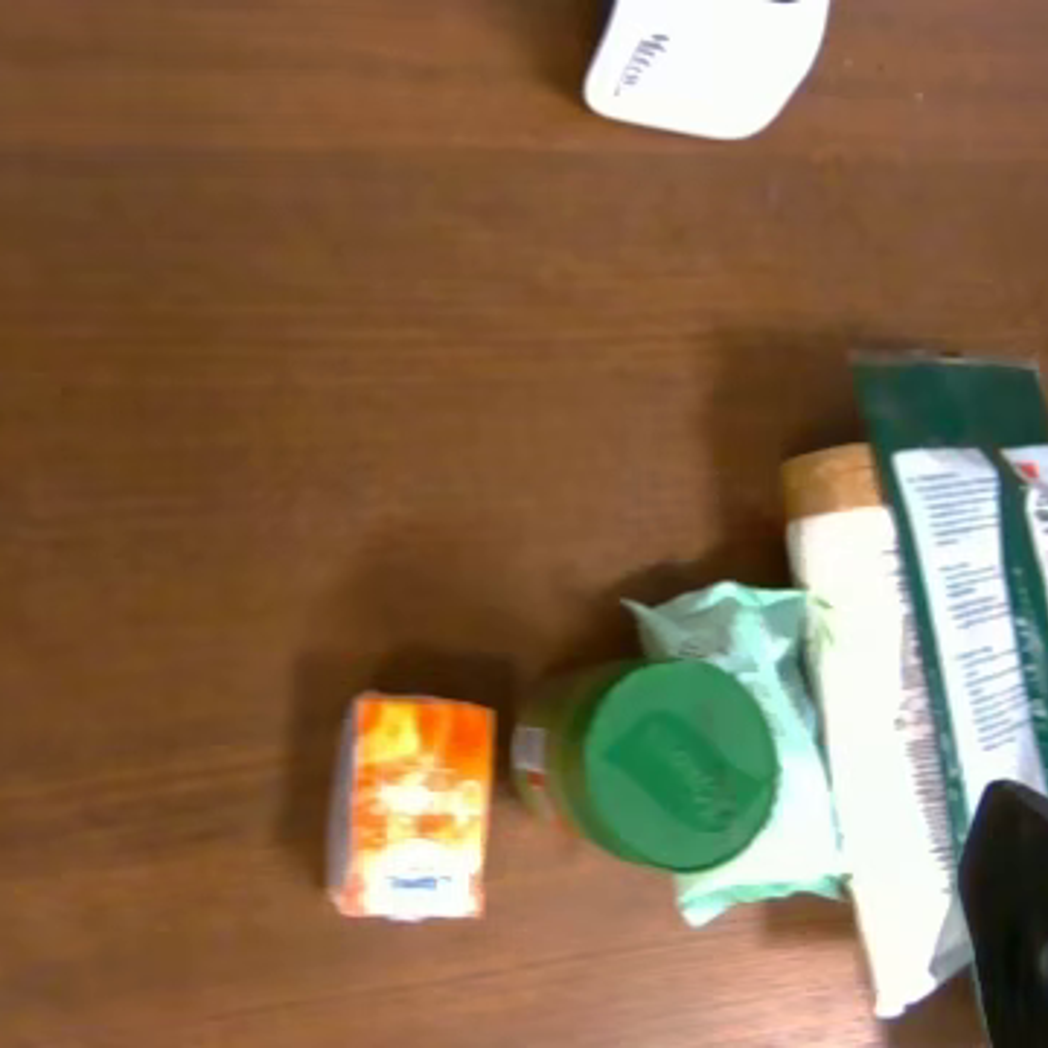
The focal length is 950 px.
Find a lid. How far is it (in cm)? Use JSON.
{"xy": [676, 790], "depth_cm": 29.3}
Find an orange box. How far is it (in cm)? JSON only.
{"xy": [411, 802], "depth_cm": 33.0}
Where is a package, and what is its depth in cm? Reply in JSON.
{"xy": [729, 627], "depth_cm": 37.0}
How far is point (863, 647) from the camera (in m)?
0.363
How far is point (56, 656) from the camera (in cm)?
34.3
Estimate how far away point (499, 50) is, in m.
0.430
